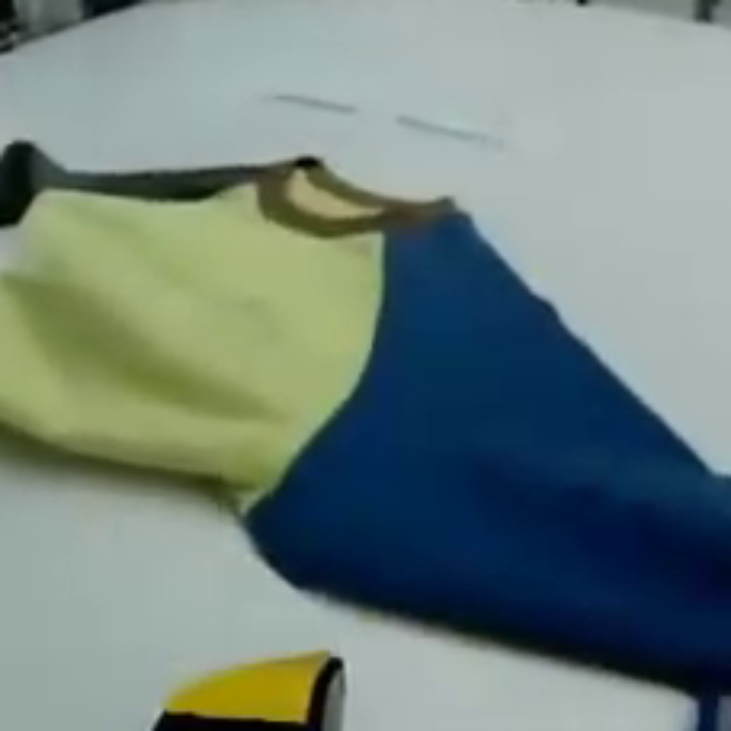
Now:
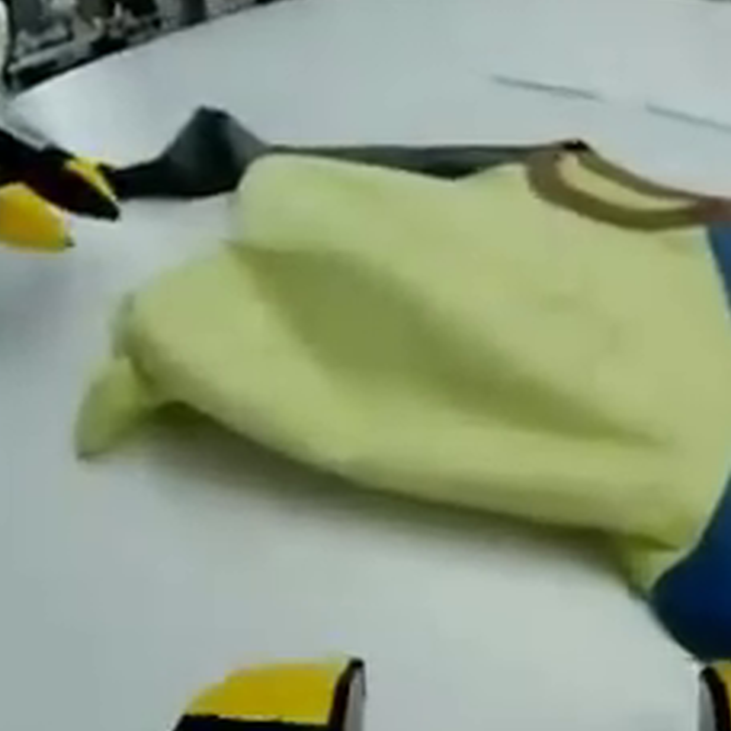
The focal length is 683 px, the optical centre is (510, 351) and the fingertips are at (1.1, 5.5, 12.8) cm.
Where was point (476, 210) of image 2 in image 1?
[200, 230]
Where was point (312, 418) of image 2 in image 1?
[46, 408]
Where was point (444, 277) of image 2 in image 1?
[151, 292]
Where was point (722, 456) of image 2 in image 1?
[314, 420]
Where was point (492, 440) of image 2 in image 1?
[155, 416]
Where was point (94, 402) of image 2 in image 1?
out of view
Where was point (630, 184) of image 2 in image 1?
[342, 194]
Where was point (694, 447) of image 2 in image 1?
[297, 413]
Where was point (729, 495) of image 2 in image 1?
[311, 449]
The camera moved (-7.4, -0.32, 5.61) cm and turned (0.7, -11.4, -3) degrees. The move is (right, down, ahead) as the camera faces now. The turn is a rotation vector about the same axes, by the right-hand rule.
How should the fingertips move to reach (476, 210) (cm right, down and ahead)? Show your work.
In image 1: (200, 230)
Lens distortion: too large to triangulate
Depth ≈ 29.4 cm
Right of the camera = (x - centre x) · depth / focal length = (476 - 510) · 29.4 / 683 = -1.5 cm
Down from the camera = (y - centre y) · depth / focal length = (210 - 351) · 29.4 / 683 = -6.1 cm
From the fingertips = (right, down, depth) - fingertips = (-1.5, -6.1, 29.4) - (1.1, 5.5, 12.8) = (-2.6, -11.6, 16.6) cm
Between the fingers? no
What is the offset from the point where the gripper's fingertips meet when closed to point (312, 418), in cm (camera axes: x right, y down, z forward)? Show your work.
In image 1: (46, 408)
Lens distortion: too large to triangulate
Depth ≈ 18.3 cm
Right of the camera ≈ -5.5 cm
Down from the camera ≈ 1.9 cm
From the fingertips = (right, down, depth) - fingertips = (-5.5, 1.9, 18.3) - (1.1, 5.5, 12.8) = (-6.6, -3.6, 5.5) cm
Between the fingers? no
